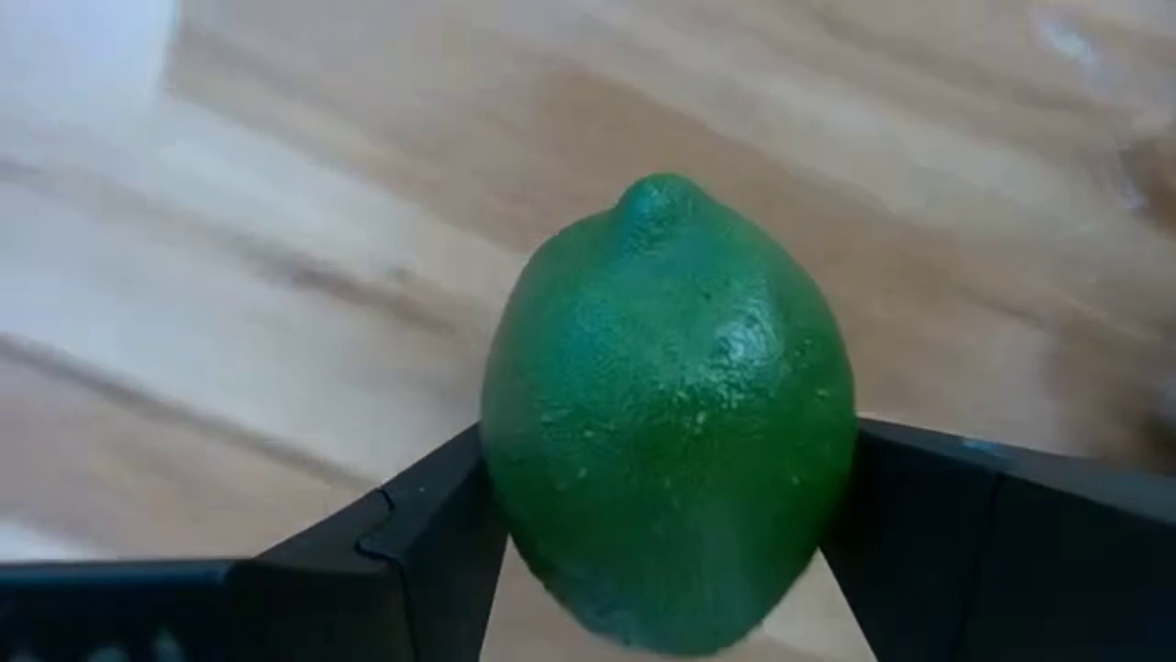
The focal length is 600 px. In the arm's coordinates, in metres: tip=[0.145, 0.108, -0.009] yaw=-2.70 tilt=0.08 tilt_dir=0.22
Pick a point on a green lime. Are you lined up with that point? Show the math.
Green lime: pixel (667, 409)
Where the gripper would land: (656, 433)
Gap right in the picture ≈ 0.000 m
Gap up in the picture ≈ 0.022 m
Picture right, in the arm's axes = (cos(yaw), sin(yaw)) = (cos(-2.70), sin(-2.70)) = (-0.904, -0.427)
Picture up, in the arm's axes = (-sin(yaw), cos(yaw)) = (0.427, -0.904)
Move = gap right × picture right + gap up × picture up = 0.000 × (-0.904, -0.427) + 0.022 × (0.427, -0.904) = (0.009, -0.020) m
New position = tip + move = (0.145, 0.108) + (0.009, -0.020) = (0.154, 0.088) m
Distance to move = √(0.009² + (-0.020)²) = 0.022 m
Lined up (within 0.02 m)? 0.022 ≥ 0.02, so no
